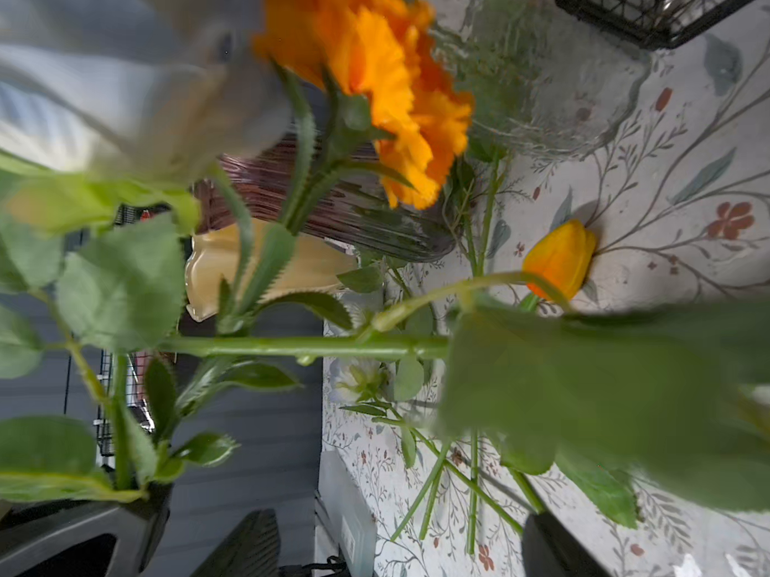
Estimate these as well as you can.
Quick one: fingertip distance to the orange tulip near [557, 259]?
17.1cm.
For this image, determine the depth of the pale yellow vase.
46.7cm.
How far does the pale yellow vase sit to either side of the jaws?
Left by 11.2cm.
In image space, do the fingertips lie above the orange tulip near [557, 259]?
No.
